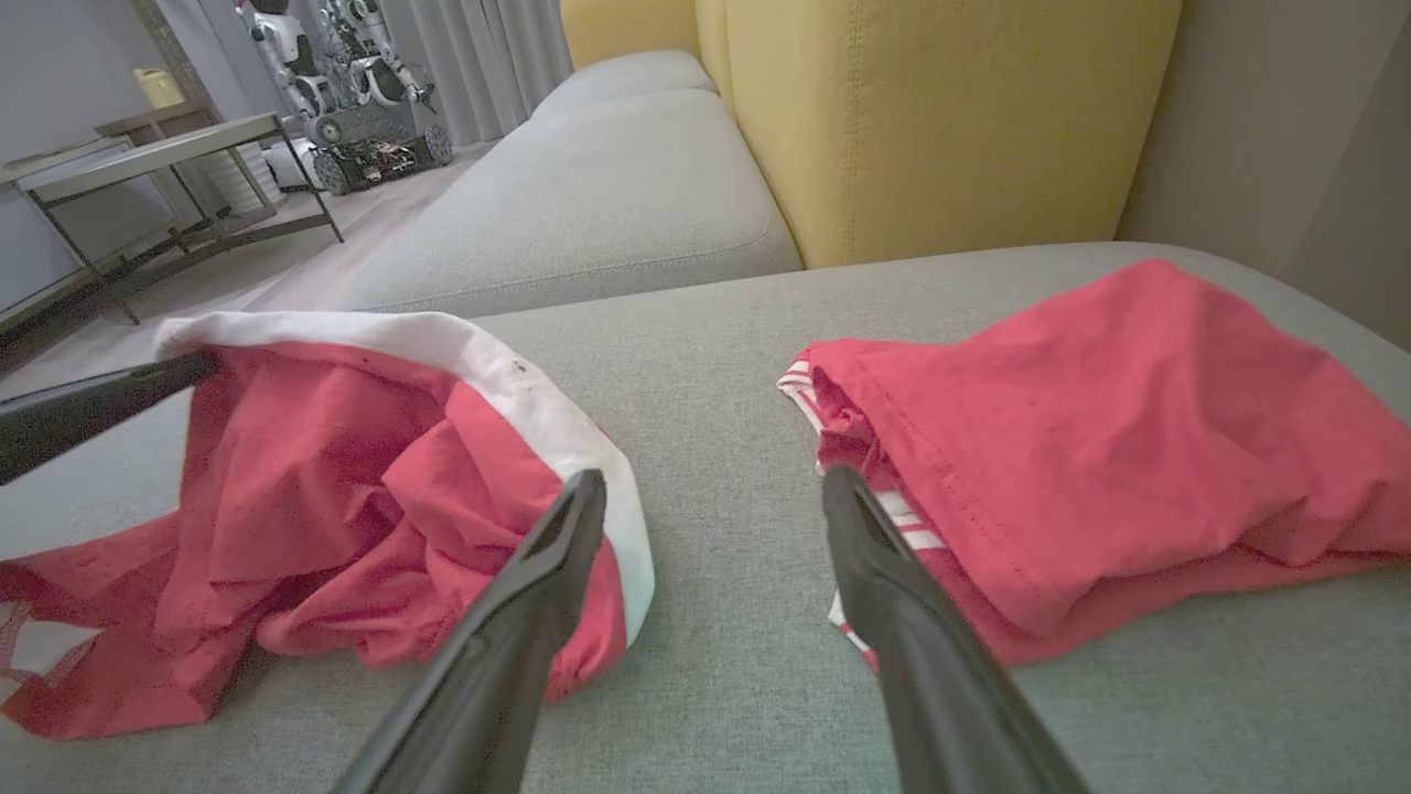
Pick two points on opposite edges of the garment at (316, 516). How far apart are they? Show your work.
Real size ≈ 13.0 cm
Opposite edges: (300, 312), (327, 651)
Size in pixels = √((327 - 300)² + (651 - 312)²) = 340 px
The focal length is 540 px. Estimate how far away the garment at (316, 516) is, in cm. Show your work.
Depth = focal length · real size / size in pixels = 540 · 13.0 / 340 = 20.6 cm
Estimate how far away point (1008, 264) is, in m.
0.40
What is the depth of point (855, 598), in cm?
8.5
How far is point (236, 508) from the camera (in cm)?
18.7
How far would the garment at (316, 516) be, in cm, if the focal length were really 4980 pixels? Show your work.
Depth = focal length · real size / size in pixels = 4980 · 13.0 / 340 = 190.4 cm
